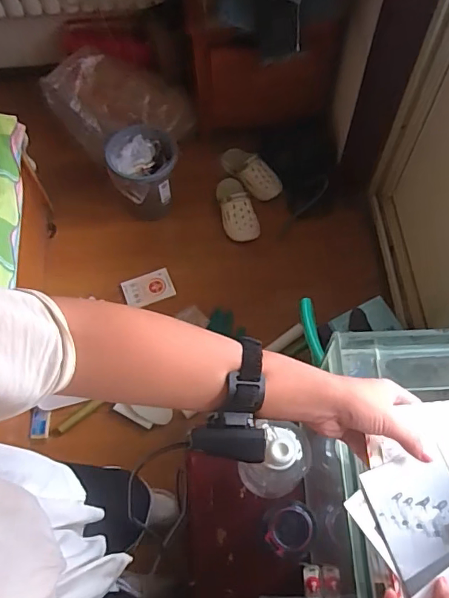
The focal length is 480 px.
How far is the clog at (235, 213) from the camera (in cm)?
179.7
